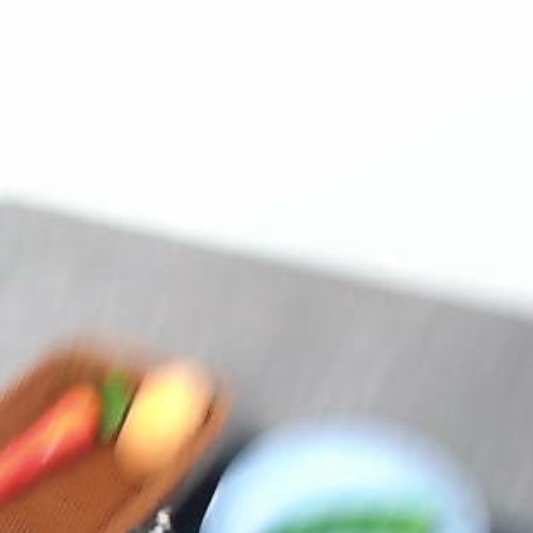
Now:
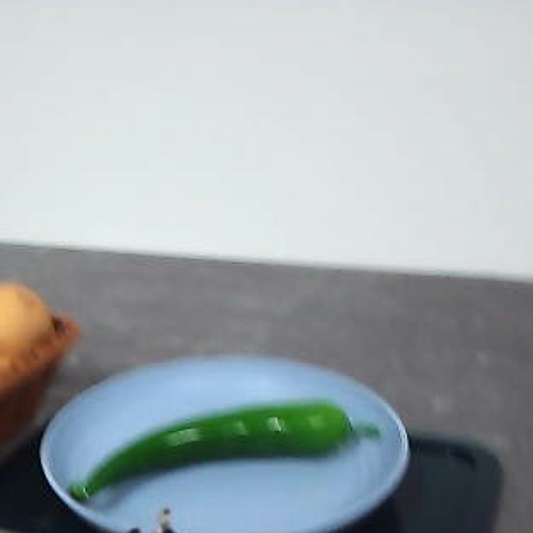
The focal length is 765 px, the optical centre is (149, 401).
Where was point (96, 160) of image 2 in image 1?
[230, 176]
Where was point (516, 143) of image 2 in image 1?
out of view
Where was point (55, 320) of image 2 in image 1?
[207, 400]
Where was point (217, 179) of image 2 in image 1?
[342, 205]
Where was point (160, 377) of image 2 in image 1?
[289, 449]
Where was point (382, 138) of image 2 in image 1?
[501, 192]
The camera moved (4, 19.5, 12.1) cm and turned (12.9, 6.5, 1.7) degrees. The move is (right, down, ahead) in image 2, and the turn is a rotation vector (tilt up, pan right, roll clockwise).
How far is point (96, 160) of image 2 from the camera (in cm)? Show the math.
Same point in image 1: (230, 176)
Lens distortion: small
Without the rotation = (230, 176) rotated by (-12.9, -6.5, -1.7) degrees = (137, 354)
Disparity in y = 354 - 160 = 194 px
Pixels from centre = 354 - 401 = -47 px
Depth = (focal length × move down - pixels from centre × move ahead) / disparity = (765 × 19.5 - (-47) × 12.1) / 194 = (14917.5 - (-568.7)) / 194 = 15486.2 / 194 = 79.8 cm
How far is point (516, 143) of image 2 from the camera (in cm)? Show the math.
Same point in image 1: out of view, so can't triangulate
Depth by eye ≈ 63.5 cm
